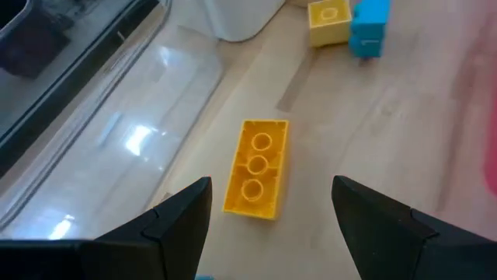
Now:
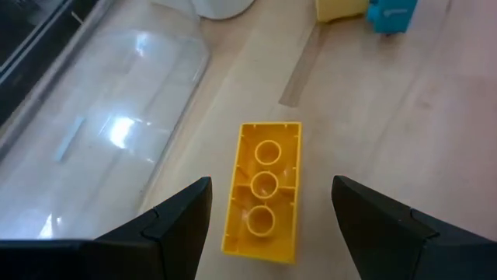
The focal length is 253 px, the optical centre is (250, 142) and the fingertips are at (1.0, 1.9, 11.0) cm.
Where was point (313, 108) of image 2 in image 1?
[302, 113]
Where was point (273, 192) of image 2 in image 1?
[263, 170]
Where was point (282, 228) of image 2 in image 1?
[268, 195]
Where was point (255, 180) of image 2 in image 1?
[251, 161]
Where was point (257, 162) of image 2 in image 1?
[253, 148]
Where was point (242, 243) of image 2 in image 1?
[238, 204]
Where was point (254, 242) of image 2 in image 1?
[246, 204]
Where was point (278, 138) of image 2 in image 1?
[270, 132]
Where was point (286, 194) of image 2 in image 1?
[272, 172]
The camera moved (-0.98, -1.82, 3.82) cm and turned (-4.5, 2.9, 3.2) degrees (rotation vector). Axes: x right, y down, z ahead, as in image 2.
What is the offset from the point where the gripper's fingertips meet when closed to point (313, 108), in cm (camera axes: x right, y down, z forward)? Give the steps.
In image 1: (302, 113)
Lens distortion: small
Without the rotation = (302, 113) rotated by (4.5, -2.9, -3.2) degrees = (287, 90)
Disparity in x = 287 - 313 = -26 px
Pixels from centre = 287 - 250 = 37 px
Depth = (focal length × move right - pixels from centre × move ahead) / disparity = (253 × (-0.98) - 37 × 3.82) / (-26) = (-247.94 - 141.34) / (-26) = -389.28 / (-26) = 15.0 cm
Right of the camera = (x - centre x) × depth / focal length = (313 - 250) × 15.0 / 253 = 3.7 cm
Down from the camera = (y - centre y) × depth / focal length = (108 - 142) × 15.0 / 253 = -2.0 cm
Offset = (right, down, depth) - fingertips = (3.7, -2.0, 15.0) - (1.0, 1.9, 11.0) = (2.7, -3.9, 4.0) cm
Would closing now pinch that exact spot? no
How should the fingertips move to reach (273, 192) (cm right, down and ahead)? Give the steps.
In image 1: (263, 170)
Lens distortion: small
Without the rotation = (263, 170) rotated by (4.5, -2.9, -3.2) degrees = (251, 150)
Disparity in y = 150 - 192 = -42 px
Pixels from centre = 150 - 142 = 8 px
Depth = (focal length × move down - pixels from centre × move ahead) / disparity = (253 × (-1.82) - 8 × 3.82) / (-42) = (-460.46 - 30.56) / (-42) = -491.02 / (-42) = 11.7 cm
Right of the camera = (x - centre x) × depth / focal length = (273 - 250) × 11.7 / 253 = 1.1 cm
Down from the camera = (y - centre y) × depth / focal length = (192 - 142) × 11.7 / 253 = 2.3 cm
Offset = (right, down, depth) - fingertips = (1.1, 2.3, 11.7) - (1.0, 1.9, 11.0) = (0.1, 0.4, 0.7) cm
Would closing now pinch that exact spot? maybe
